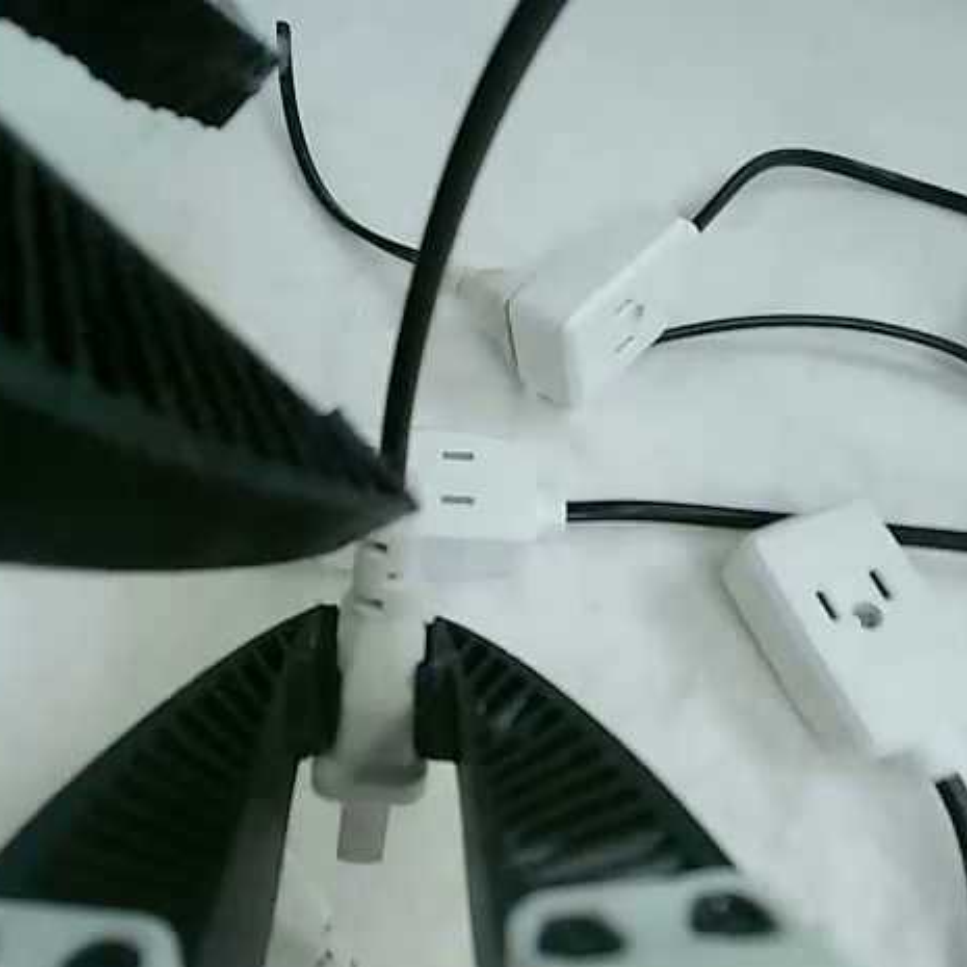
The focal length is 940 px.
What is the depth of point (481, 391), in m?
0.238
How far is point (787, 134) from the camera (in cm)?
29.1
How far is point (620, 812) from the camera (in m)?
0.092
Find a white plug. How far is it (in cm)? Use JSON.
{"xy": [834, 604], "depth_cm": 18.0}
